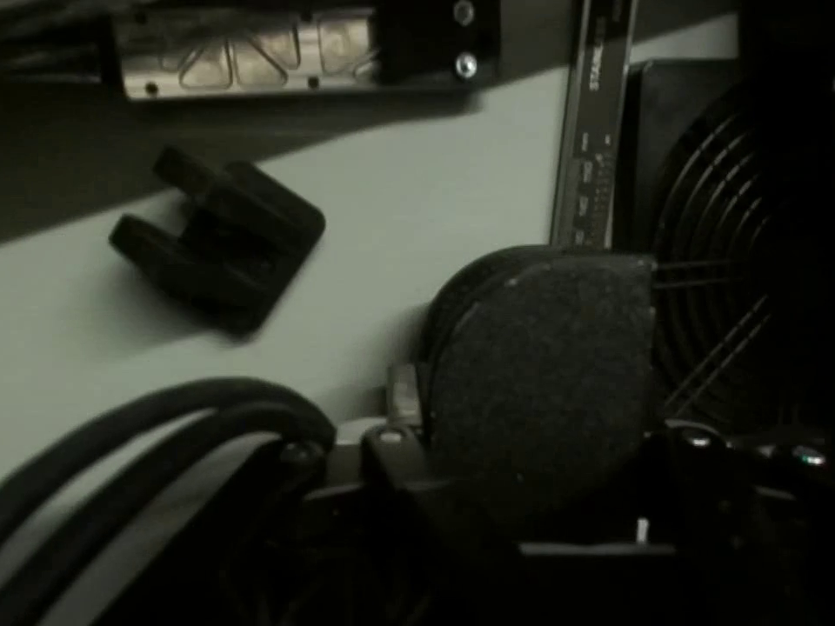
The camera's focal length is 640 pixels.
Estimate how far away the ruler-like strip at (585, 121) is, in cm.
19.1
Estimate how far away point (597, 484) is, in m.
0.137
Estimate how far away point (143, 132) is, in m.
0.163
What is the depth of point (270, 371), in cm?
18.6
